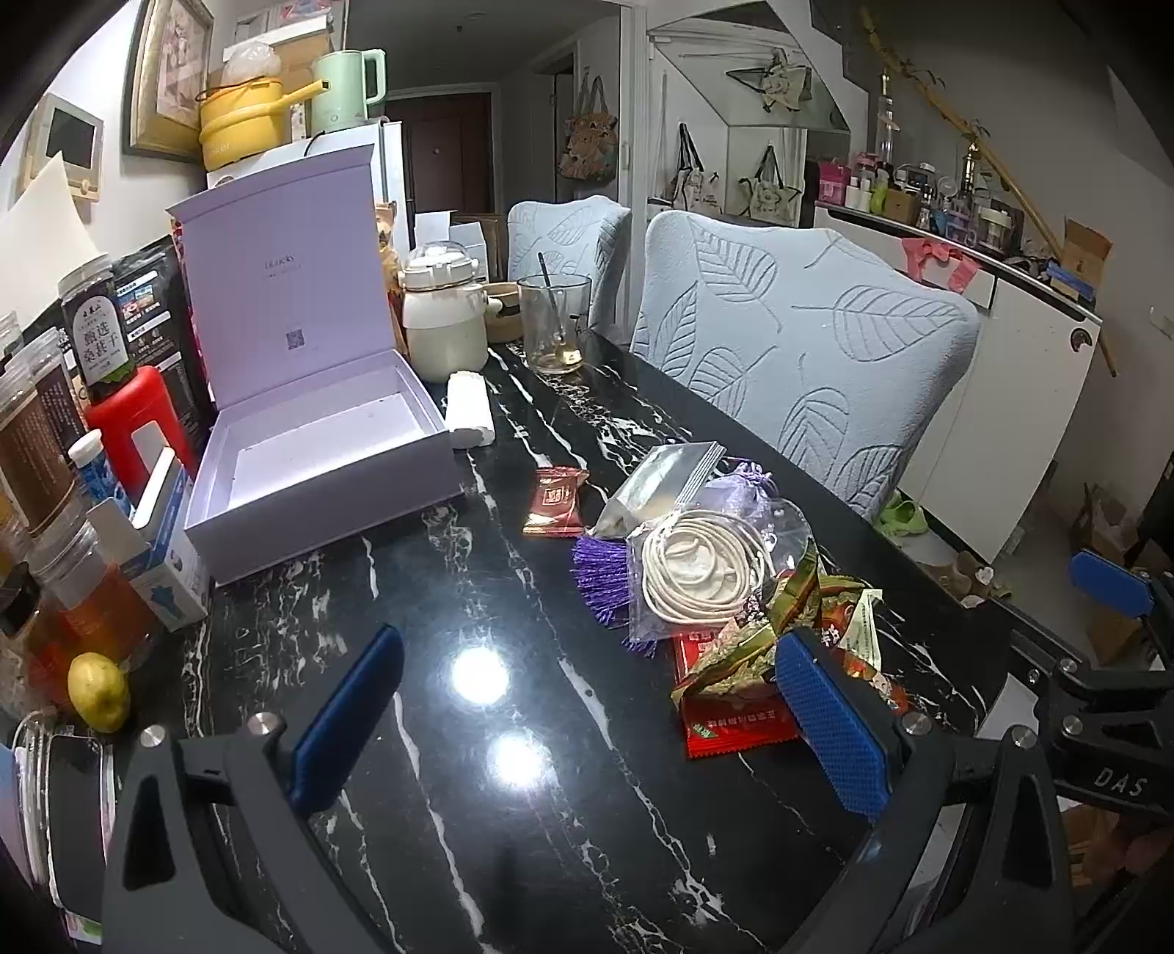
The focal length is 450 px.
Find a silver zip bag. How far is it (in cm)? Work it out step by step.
Position in the image: (661, 478)
Opposite edges: (613, 540), (700, 442)
Span in the image = sqrt((700 - 613)^2 + (540 - 442)^2) = 131 px
Actual span ≈ 8.7 cm
Depth = focal length * actual span / span in the image = 450 * 8.7 / 131 = 29.9 cm
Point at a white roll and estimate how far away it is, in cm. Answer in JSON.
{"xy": [470, 408], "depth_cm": 41.4}
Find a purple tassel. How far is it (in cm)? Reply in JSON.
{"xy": [602, 580], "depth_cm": 27.5}
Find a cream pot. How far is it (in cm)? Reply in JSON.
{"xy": [441, 316], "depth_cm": 44.3}
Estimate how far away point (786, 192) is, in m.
1.93
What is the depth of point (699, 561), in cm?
24.8
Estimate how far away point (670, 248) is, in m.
0.52
